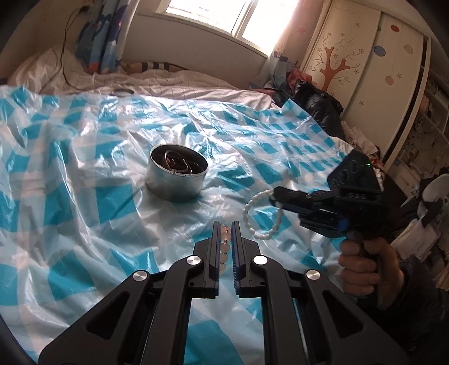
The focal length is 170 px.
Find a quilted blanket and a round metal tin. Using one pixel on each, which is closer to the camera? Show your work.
Quilted blanket: pixel (174, 81), depth ~ 77.5 cm
Round metal tin: pixel (177, 175), depth ~ 23.0 cm
Depths: 23.0 < 77.5
Closer to the camera: round metal tin
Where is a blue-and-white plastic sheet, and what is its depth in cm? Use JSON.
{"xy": [84, 157], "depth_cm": 21.1}
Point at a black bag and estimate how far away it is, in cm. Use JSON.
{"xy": [317, 104], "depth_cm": 89.3}
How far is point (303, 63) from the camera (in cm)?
141.4
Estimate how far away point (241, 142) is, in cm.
49.8
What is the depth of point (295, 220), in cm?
28.1
